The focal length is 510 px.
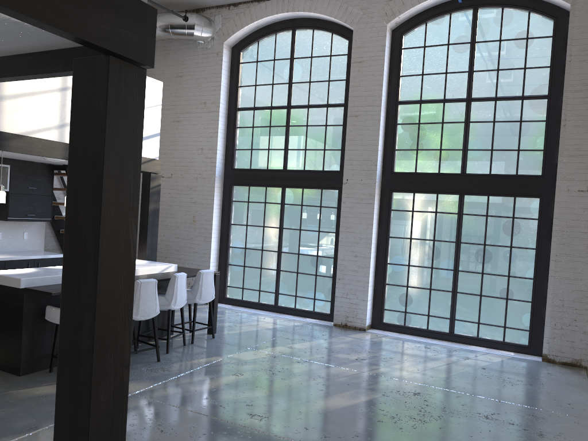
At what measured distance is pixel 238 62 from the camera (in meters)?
9.32

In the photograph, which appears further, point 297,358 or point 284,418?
point 297,358

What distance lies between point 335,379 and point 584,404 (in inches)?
100

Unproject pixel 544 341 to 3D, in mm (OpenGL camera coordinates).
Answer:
(3342, -1510, -6805)

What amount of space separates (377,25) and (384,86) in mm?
949

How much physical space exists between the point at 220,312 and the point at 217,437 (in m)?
4.77

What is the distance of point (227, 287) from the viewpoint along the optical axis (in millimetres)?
9464

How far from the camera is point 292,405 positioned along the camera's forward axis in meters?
4.66

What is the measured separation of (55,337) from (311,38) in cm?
626

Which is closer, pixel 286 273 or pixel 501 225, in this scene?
pixel 501 225

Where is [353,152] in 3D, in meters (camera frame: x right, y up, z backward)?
(0.94, 1.20, -8.04)

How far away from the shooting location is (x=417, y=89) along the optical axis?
7.90 meters

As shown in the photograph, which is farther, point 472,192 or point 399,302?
point 399,302

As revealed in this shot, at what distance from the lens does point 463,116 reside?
7.59 metres

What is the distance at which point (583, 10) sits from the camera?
662cm

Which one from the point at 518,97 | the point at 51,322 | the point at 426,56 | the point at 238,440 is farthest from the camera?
the point at 426,56

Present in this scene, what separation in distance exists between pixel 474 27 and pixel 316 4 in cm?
254

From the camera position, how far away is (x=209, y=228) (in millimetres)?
9280

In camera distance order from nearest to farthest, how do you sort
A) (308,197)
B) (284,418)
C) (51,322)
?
1. (284,418)
2. (51,322)
3. (308,197)

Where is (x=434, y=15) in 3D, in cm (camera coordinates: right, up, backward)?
(214, 323, -772)

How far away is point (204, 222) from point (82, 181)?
7.81m

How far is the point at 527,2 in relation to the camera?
7150mm

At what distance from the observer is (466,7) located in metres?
7.52
